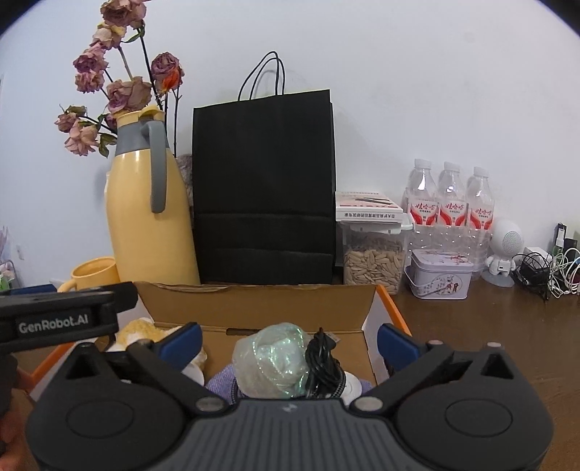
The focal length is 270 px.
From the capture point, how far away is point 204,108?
0.407 metres

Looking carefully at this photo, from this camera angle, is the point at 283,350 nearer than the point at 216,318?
Yes

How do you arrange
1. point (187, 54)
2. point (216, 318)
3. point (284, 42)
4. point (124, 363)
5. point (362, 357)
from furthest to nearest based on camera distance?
point (187, 54) > point (284, 42) > point (216, 318) > point (362, 357) > point (124, 363)

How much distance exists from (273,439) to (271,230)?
413 millimetres

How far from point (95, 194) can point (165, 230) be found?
0.531 meters

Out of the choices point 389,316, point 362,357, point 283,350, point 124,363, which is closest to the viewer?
point 124,363

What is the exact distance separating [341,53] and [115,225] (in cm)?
50.8

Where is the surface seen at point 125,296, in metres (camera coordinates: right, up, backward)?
(-0.106, -0.023, -0.150)

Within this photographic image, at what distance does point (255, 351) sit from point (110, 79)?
0.766 m

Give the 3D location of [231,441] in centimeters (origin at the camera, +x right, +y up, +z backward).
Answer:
(-1.1, -3.5, -4.3)

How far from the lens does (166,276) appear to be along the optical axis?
371 millimetres

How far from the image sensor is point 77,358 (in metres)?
0.064

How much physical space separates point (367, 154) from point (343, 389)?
0.434 meters

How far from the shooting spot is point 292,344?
0.591ft

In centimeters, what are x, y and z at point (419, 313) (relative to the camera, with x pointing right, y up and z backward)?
(19.5, -7.8, -36.8)

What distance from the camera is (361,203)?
0.385 meters

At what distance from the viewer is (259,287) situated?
1.033ft

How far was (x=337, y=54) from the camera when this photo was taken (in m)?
0.406

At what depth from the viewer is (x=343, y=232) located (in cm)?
41.4

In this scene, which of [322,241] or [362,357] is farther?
[322,241]

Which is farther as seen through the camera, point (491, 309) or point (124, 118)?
point (491, 309)

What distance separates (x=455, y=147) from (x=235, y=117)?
41.8cm

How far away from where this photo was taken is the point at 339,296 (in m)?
0.314
